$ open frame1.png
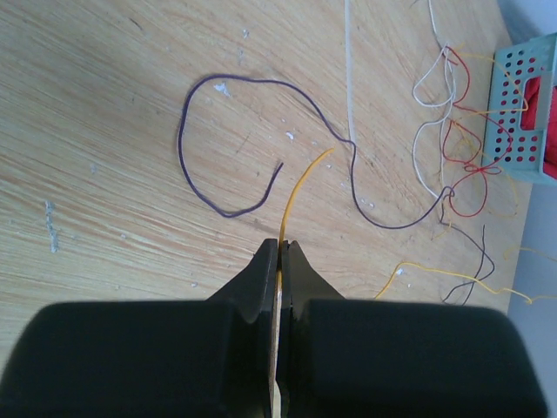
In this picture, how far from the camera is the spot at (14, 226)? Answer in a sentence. The spot at (14, 226) appears at a camera distance of 15.5 cm.
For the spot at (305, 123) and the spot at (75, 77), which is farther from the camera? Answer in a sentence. Of the spot at (305, 123) and the spot at (75, 77), the more distant from the viewpoint is the spot at (305, 123).
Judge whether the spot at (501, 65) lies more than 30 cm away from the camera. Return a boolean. true
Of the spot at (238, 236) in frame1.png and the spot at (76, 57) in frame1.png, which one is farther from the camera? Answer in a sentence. Of the pair the spot at (76, 57) in frame1.png and the spot at (238, 236) in frame1.png, the one farther out is the spot at (238, 236) in frame1.png.
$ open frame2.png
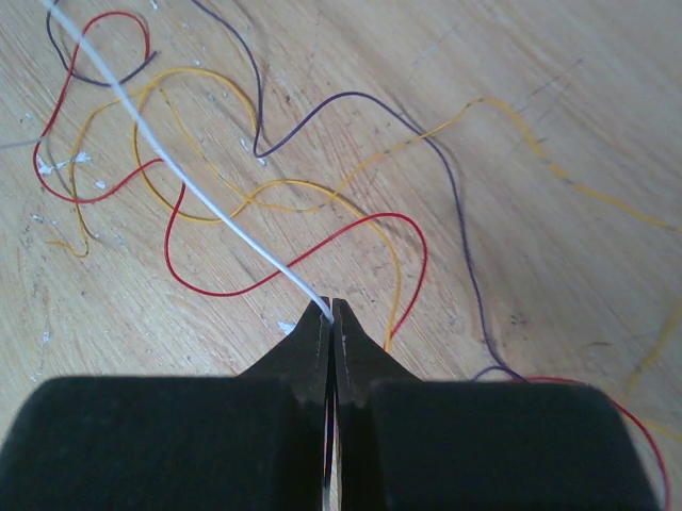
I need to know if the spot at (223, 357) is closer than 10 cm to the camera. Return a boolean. false
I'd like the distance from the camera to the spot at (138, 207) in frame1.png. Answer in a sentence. The estimated depth of the spot at (138, 207) in frame1.png from the camera is 19.2 cm.
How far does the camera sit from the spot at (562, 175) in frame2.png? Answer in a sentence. The camera is separated from the spot at (562, 175) in frame2.png by 23.5 cm.
